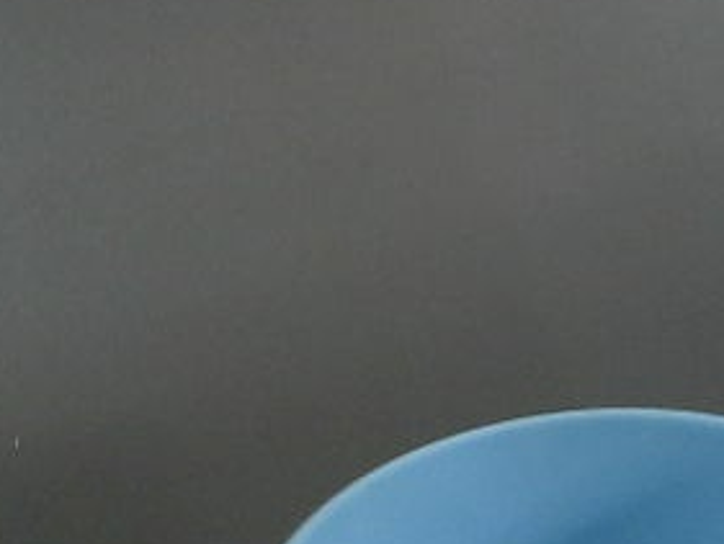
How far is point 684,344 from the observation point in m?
0.38

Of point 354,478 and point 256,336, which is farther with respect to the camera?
point 256,336

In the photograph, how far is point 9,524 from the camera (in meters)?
0.38

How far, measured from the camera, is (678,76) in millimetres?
441

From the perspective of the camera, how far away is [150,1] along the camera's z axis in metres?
0.49

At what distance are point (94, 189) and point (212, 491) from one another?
12.6cm

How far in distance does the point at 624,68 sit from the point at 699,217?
0.246 feet

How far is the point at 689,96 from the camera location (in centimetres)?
43.5

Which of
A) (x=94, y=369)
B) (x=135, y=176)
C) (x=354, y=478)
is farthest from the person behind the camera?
(x=135, y=176)

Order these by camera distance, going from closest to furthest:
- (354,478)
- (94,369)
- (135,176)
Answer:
(354,478) → (94,369) → (135,176)

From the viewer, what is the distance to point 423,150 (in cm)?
43.8

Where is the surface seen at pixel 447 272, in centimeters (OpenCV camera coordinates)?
(2.9, 0.0, 40.8)

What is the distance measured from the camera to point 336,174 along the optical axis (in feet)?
1.43

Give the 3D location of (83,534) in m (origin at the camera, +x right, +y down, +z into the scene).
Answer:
(-0.081, 0.077, 0.375)

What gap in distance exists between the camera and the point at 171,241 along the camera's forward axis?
1.402 ft

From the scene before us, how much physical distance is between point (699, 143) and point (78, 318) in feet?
0.73

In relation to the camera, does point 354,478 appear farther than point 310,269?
No

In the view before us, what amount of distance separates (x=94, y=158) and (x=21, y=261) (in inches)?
1.85

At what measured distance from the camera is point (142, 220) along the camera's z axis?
17.05 inches

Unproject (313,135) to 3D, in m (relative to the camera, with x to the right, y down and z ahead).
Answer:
(-0.018, -0.051, 0.448)

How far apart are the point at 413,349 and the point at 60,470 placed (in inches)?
4.45

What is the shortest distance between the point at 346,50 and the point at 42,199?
12.5 cm

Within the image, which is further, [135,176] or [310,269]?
[135,176]
